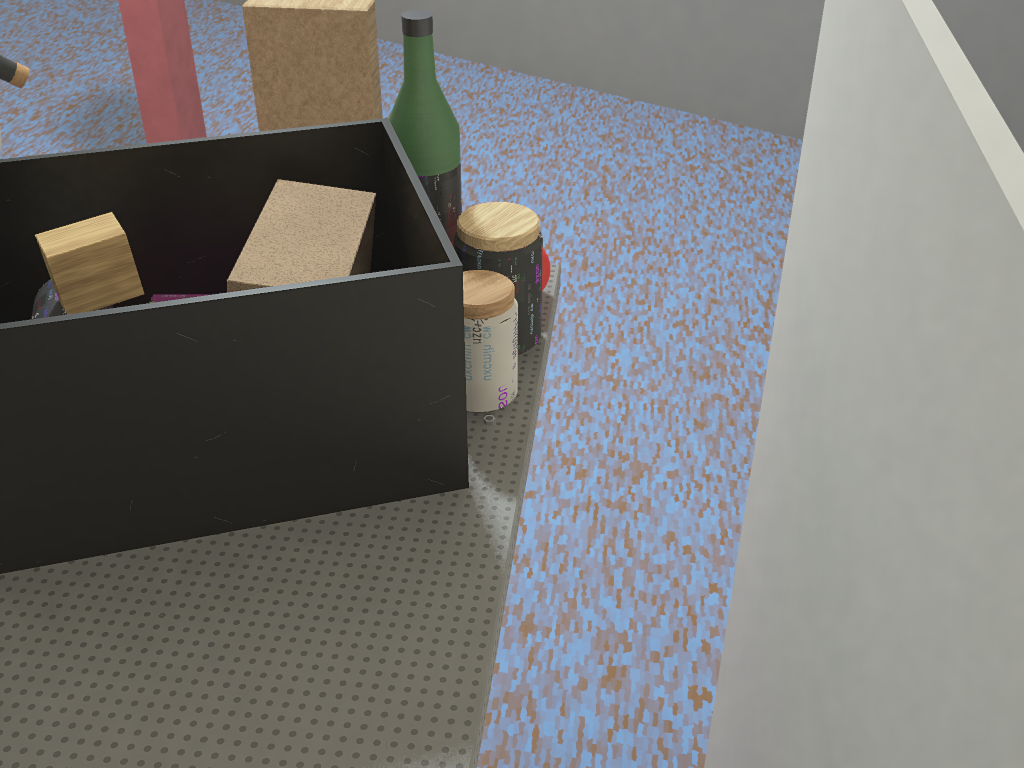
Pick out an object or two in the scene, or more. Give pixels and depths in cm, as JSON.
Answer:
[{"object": "jar", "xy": [490, 340], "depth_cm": 101.8}]

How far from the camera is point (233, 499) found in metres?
0.919

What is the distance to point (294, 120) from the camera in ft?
8.285

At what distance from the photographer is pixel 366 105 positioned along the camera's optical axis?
2484 millimetres

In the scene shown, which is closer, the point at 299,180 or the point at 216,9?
the point at 299,180

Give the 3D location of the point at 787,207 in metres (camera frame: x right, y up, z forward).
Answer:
(0.844, 0.541, 3.472)

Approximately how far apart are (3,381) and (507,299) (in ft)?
1.374

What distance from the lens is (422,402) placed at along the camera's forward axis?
3.007ft

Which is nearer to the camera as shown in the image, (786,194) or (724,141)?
(786,194)

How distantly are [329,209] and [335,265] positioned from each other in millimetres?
99

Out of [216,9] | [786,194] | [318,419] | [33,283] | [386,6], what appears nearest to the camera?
[318,419]

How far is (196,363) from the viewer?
33.03 inches

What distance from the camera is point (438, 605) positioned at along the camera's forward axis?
869mm

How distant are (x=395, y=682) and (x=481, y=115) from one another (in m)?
3.469

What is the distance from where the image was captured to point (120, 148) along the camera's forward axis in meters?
1.031

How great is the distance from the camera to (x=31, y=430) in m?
0.832

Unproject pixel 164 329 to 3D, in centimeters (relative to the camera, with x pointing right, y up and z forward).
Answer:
(-25.0, 3.9, 81.6)

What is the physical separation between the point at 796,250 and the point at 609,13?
3.132 metres
